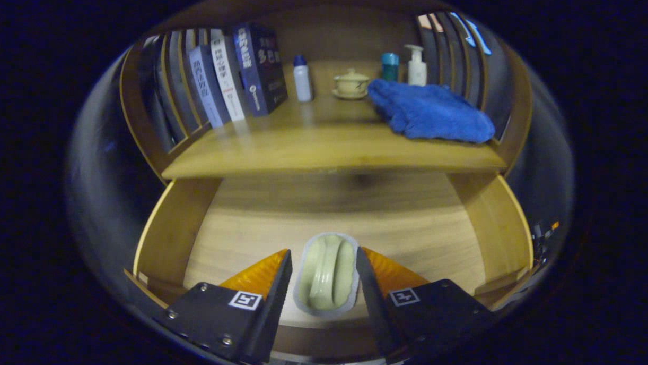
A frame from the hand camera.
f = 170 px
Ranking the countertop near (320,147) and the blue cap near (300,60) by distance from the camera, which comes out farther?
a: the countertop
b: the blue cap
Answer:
b
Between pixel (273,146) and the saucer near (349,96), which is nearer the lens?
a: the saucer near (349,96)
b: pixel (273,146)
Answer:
b
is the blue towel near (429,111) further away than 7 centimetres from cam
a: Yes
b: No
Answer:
a
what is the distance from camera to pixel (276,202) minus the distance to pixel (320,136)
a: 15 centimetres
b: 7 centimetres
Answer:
b
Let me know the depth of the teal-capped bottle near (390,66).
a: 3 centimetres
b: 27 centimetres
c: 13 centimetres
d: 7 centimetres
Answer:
b
